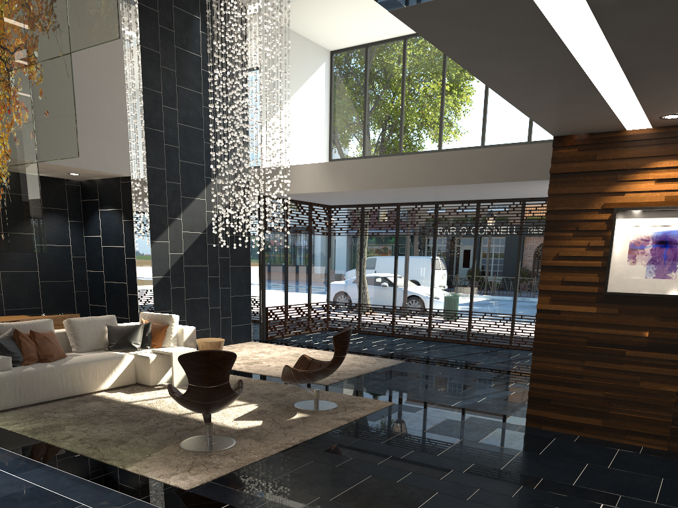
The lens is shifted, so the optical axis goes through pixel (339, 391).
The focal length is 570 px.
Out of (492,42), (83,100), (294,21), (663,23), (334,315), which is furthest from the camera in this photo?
(334,315)

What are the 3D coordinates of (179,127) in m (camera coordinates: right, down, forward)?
(-2.56, -4.24, 9.19)

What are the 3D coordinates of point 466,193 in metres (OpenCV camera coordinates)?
(2.22, -3.44, 9.92)

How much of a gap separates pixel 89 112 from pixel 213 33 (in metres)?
2.96

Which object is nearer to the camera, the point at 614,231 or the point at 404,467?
the point at 404,467

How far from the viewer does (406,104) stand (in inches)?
450

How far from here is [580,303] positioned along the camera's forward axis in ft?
17.8

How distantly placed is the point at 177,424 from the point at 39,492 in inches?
70.2

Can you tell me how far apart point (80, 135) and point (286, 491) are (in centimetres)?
644

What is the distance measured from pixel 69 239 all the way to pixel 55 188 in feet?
2.60

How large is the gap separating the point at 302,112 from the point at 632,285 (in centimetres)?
874

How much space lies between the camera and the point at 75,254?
30.7 feet

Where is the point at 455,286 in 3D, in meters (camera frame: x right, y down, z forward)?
(2.35, -2.13, 11.56)

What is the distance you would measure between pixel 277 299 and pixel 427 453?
7494 mm

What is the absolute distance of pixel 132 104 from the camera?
842 cm

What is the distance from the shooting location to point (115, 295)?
30.4ft

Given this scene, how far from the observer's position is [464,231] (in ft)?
36.9

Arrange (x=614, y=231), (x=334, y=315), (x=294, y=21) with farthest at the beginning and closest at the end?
(x=334, y=315) > (x=294, y=21) > (x=614, y=231)

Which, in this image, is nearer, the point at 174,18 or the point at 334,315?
the point at 174,18

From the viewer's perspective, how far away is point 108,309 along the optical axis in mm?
9439

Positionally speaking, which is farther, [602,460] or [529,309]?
[529,309]

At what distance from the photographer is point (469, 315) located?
11418mm

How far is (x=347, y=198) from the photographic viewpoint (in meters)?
11.2
